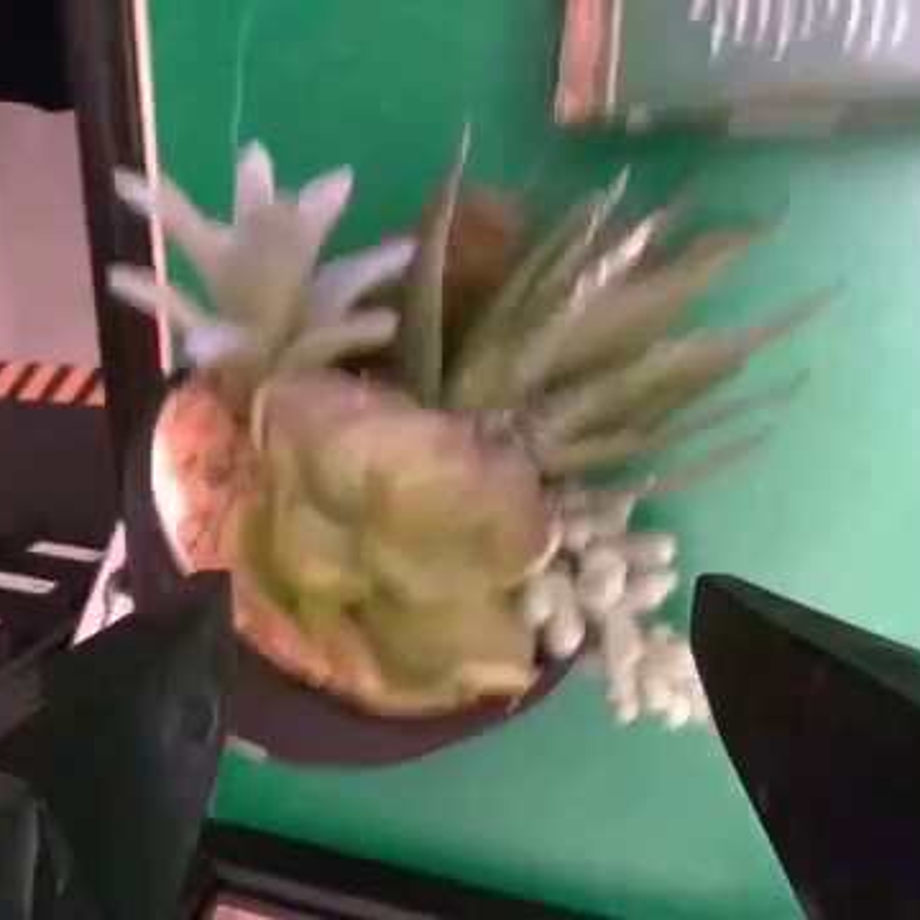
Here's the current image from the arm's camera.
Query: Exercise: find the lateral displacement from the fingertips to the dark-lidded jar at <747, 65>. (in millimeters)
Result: Right by 64 mm
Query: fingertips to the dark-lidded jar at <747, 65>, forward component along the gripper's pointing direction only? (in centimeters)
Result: 10 cm
